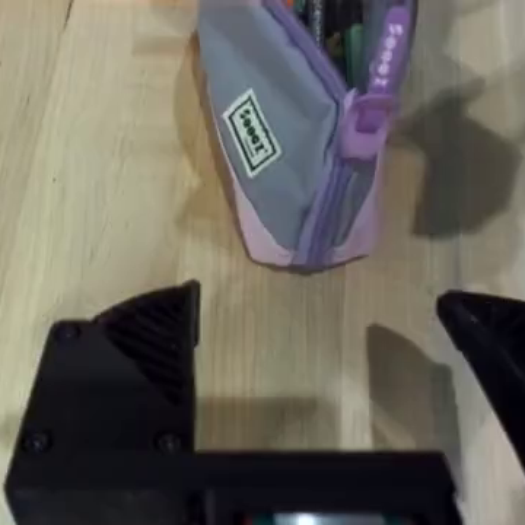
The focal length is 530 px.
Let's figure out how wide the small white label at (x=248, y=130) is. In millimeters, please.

19

